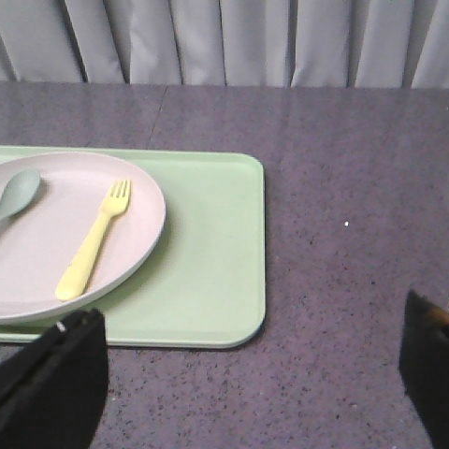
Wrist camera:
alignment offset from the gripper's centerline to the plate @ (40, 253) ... 18.8 cm left / 11.0 cm down
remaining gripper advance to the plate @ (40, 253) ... 28.3 cm
